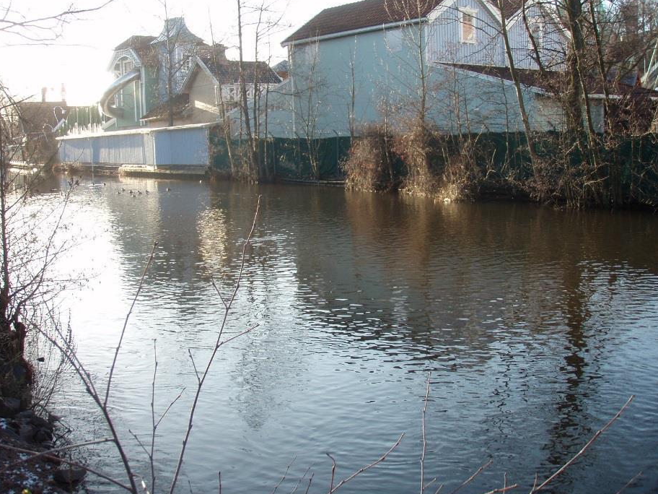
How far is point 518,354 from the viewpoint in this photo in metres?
7.88

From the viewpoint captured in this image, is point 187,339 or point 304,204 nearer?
point 187,339

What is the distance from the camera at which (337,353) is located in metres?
8.07

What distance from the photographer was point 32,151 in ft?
24.6

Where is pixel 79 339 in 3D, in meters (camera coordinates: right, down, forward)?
(-2.72, 1.00, 8.77)

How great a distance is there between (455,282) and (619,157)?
34.9ft

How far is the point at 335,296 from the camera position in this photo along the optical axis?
421 inches

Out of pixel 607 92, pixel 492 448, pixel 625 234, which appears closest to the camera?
pixel 492 448

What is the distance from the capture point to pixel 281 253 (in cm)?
1437

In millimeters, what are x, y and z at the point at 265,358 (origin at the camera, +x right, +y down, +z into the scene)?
(-622, 1099, 7932)

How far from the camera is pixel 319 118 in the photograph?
1541 inches

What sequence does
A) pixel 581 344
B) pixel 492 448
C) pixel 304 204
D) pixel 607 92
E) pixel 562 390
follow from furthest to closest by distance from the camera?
pixel 304 204 → pixel 607 92 → pixel 581 344 → pixel 562 390 → pixel 492 448

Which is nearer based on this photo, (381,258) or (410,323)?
(410,323)

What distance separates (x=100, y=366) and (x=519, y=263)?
24.2 feet

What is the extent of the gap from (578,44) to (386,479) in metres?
16.7

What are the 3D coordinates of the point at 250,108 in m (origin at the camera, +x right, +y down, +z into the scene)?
(-3.90, -6.88, 40.00)

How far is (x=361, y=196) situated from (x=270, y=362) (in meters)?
19.1

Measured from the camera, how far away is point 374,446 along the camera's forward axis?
5.75 meters

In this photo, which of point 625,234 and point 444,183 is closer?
point 625,234

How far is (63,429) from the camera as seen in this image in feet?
19.9

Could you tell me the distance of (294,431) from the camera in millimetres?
6086

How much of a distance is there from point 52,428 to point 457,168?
19.5m

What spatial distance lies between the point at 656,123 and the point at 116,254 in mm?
13369
